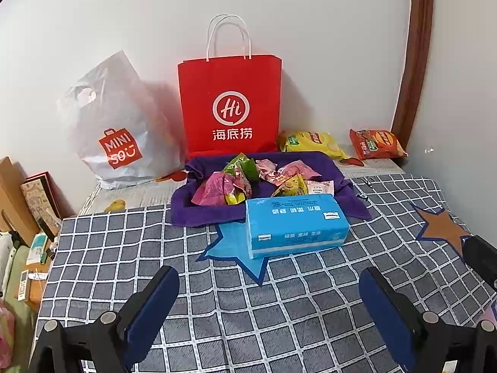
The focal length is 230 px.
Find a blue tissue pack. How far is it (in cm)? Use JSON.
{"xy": [293, 223], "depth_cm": 34.4}
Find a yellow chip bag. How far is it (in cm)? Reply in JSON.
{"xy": [288, 141], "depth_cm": 60.6}
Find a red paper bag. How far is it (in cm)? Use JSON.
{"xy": [230, 97], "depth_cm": 47.8}
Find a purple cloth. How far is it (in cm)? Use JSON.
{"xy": [185, 213], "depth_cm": 39.2}
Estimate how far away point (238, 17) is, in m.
0.432
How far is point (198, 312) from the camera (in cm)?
27.8
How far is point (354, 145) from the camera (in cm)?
67.7
